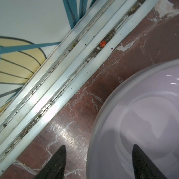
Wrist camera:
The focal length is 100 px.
Laterally, the lilac bowl at (x=174, y=110) lies away from the gripper tips by 0.090 metres right.
The forward offset of the lilac bowl at (x=174, y=110) from the gripper's fingertips along the tool axis is 0.035 metres.
The vertical component of the lilac bowl at (x=174, y=110)'s offset from the gripper axis, in the wrist image, is 0.014 metres up.
